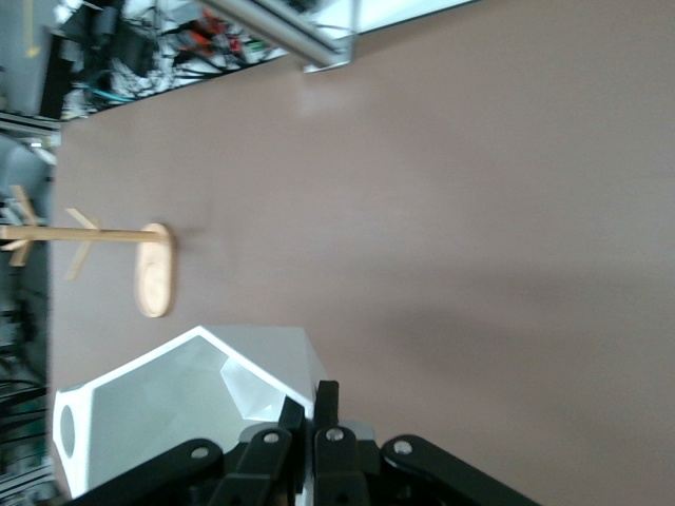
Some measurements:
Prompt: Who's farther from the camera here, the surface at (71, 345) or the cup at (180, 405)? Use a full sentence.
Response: Of the surface at (71, 345) and the cup at (180, 405), the one farther from the camera is the surface at (71, 345).

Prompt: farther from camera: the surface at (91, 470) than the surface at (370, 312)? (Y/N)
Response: N.

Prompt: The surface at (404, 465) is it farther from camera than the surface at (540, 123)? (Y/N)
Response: N.

